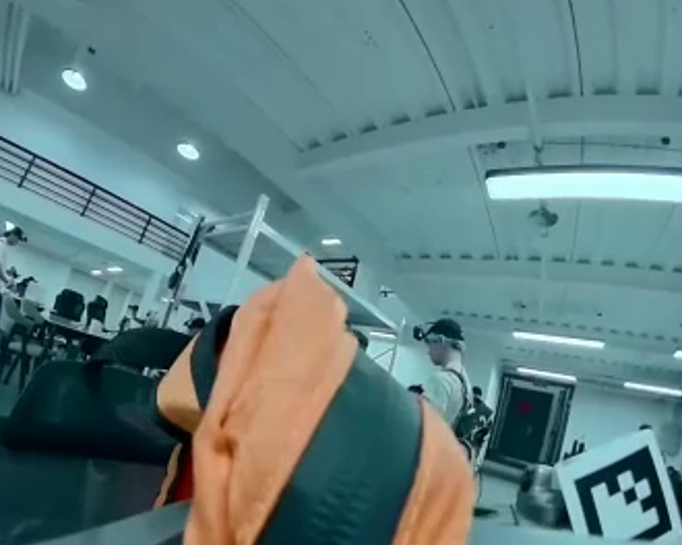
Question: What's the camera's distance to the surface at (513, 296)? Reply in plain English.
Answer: 13.1 feet, roughly.

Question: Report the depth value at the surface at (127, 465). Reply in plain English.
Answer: It's about 1.4 feet away.

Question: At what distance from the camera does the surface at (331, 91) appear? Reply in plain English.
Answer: Close to 6.3 feet.

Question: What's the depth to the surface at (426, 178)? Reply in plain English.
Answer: I'd estimate 8.3 feet.

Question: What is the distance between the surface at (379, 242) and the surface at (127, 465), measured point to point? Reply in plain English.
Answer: The distance is about 11.1 feet.

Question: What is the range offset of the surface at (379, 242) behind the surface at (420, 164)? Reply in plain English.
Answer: 4.0 feet behind.

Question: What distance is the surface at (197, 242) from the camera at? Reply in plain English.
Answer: That's 6.0 feet.

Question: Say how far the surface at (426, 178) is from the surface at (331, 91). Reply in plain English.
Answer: Best guess: 3.3 feet.

